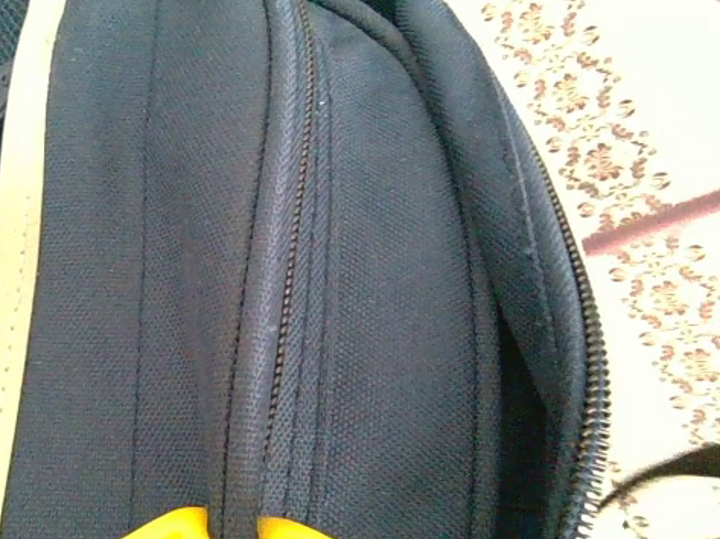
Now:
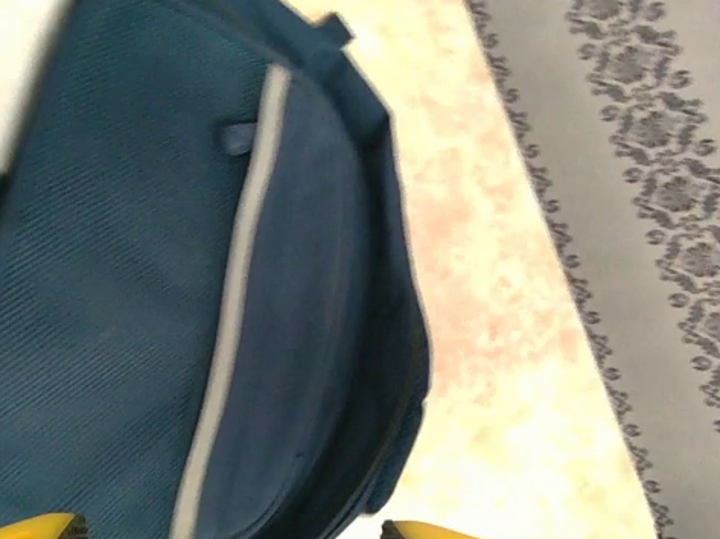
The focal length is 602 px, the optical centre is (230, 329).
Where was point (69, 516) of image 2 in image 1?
on the gripper
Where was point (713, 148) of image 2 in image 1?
[633, 110]
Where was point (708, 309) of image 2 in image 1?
[648, 284]
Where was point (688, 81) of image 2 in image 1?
[599, 37]
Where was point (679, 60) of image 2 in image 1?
[586, 14]
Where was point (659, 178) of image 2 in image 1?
[582, 147]
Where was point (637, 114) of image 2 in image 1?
[549, 78]
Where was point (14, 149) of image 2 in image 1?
out of view
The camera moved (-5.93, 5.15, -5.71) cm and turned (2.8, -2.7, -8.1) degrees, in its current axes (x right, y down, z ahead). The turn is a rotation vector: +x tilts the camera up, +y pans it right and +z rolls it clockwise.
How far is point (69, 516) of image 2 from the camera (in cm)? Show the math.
Match in image 1: it moves with the camera, so can't triangulate
Depth by eye ≈ 8.9 cm
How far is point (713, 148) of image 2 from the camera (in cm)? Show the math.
Match in image 1: (633, 110)
Lens distortion: too large to triangulate
Depth by eye ≈ 47.0 cm
